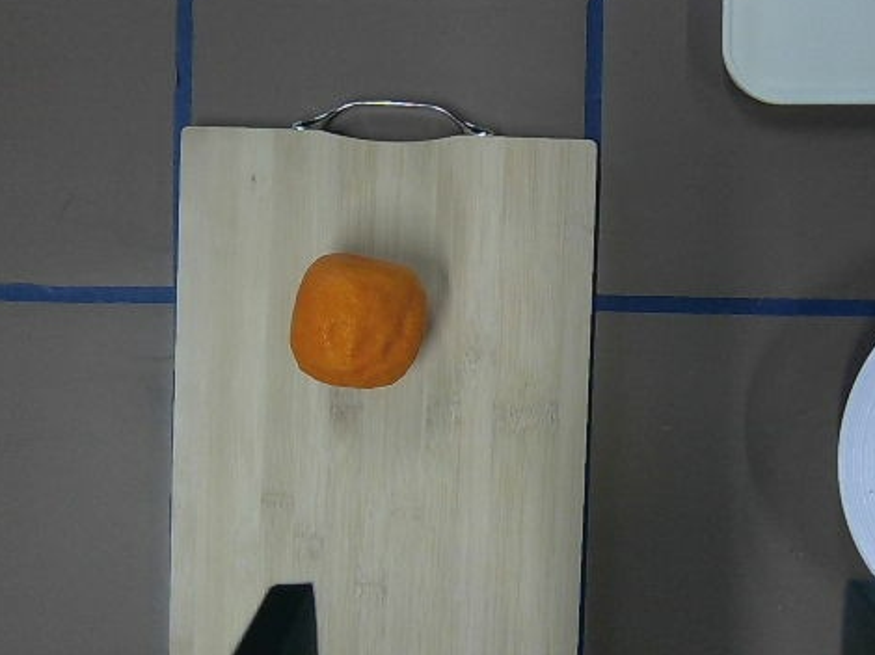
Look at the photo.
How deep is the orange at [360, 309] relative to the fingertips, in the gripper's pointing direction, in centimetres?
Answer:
28.4
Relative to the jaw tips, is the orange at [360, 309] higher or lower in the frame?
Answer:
higher
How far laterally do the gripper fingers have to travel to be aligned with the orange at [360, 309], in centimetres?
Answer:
left: 8.6
